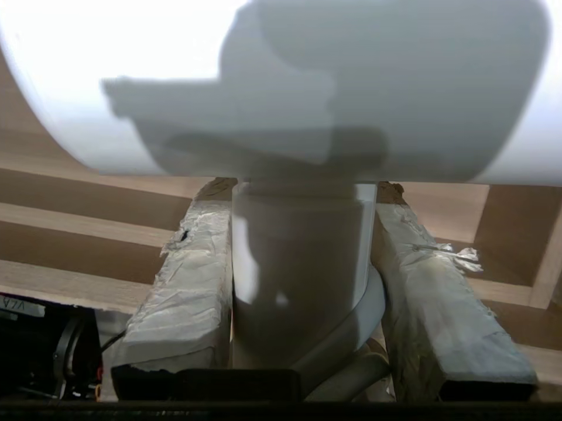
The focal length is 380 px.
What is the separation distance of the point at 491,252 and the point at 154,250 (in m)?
0.347

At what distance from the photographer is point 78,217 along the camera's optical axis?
37.8 cm

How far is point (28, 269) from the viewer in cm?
29.6

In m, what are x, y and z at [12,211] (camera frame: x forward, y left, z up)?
(0.368, 0.271, -0.001)

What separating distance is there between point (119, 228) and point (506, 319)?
0.367 meters

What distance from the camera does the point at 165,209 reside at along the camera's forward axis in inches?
16.31

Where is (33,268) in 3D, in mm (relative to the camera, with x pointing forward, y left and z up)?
(298, 202, -47)

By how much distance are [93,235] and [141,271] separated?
7.7 centimetres

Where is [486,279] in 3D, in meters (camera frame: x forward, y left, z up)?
(0.361, -0.195, -0.065)

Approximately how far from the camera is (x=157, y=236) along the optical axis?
1.210 ft

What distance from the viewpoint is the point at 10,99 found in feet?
1.406

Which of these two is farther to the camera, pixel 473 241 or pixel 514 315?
pixel 473 241

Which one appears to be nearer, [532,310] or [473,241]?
[532,310]

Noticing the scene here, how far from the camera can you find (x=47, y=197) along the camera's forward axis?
401 mm

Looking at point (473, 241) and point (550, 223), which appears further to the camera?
point (473, 241)

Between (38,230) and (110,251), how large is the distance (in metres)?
0.079

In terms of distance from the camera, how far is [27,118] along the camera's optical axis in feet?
1.426

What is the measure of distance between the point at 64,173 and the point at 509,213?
497 millimetres

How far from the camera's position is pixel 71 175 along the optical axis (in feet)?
1.463

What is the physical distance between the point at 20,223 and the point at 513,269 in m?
0.478

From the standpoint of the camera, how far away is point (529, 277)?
0.344m
